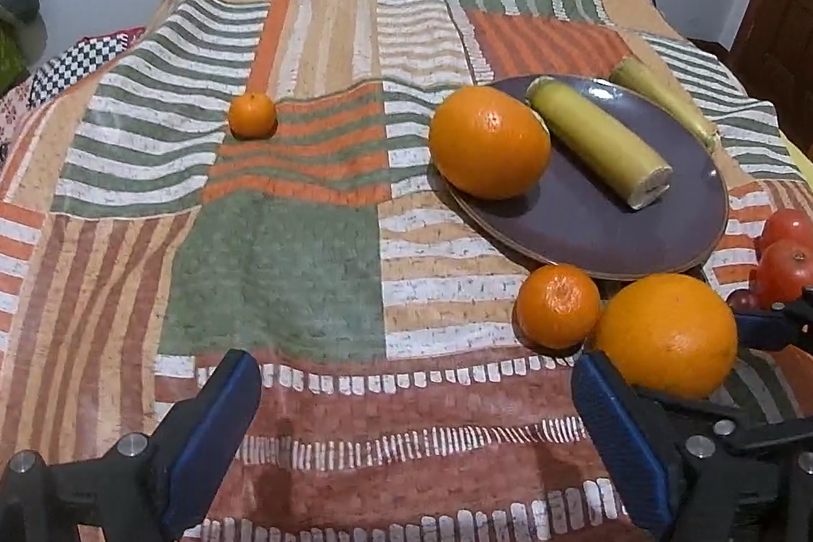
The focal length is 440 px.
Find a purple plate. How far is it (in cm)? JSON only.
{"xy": [557, 227], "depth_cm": 23.9}
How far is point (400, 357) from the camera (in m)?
0.183
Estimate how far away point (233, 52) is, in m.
0.352
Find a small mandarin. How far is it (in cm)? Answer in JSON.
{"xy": [557, 305], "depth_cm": 17.4}
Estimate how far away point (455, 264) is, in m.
0.213
